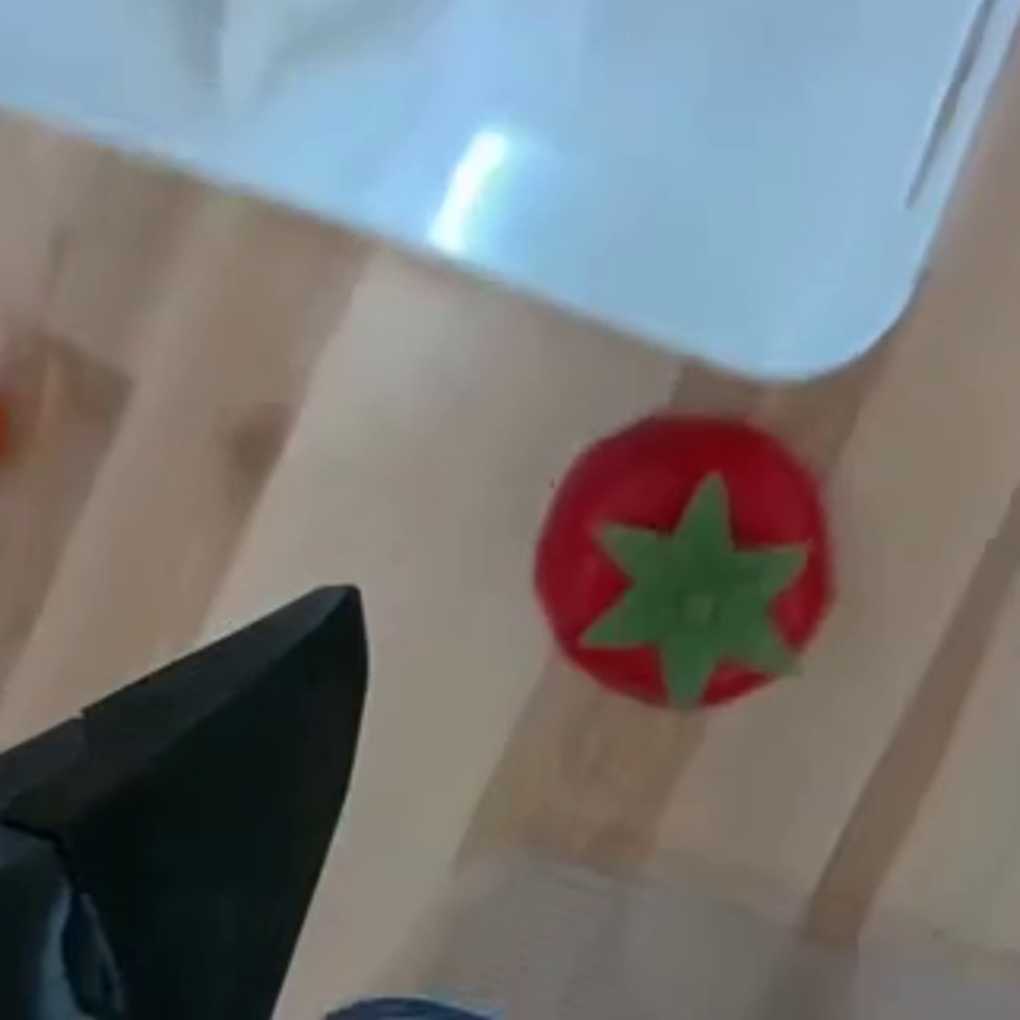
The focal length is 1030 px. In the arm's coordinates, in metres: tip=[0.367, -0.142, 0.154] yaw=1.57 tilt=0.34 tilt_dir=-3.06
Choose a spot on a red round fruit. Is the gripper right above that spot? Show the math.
Red round fruit: pixel (688, 559)
Where the gripper would land: (681, 550)
Gap right in the image ≈ 0.001 m
Gap up in the image ≈ -0.001 m
Image right, in the arm's axes = (cos(yaw), sin(yaw)) = (cos(1.57), sin(1.57)) = (0.001, 1.000)
Image up, in the arm's axes = (-sin(yaw), cos(yaw)) = (-1.000, 0.001)
Move = gap right · image right + gap up · image up = 0.001 · (0.001, 1.000) + (-0.001) · (-1.000, 0.001) = (0.001, 0.001) m
New position = tip + move = (0.367, -0.142) + (0.001, 0.001) = (0.368, -0.141) m
Length of the move = √(0.001² + 0.001²) = 0.001 m
Lined up (within 0.02 m)? 0.001 < 0.02, so yes
